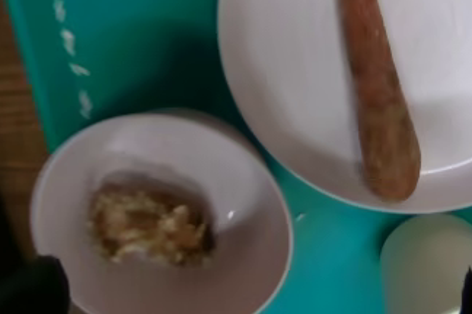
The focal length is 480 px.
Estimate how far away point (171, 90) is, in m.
0.244
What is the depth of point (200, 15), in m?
0.231
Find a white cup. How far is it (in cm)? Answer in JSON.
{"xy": [439, 287], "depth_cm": 19.7}
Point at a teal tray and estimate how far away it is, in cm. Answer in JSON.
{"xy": [134, 25], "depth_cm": 23.4}
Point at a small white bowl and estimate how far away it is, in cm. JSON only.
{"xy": [163, 221], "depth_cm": 24.5}
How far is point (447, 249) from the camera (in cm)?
22.1
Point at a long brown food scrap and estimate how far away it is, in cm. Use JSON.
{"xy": [373, 70], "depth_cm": 21.6}
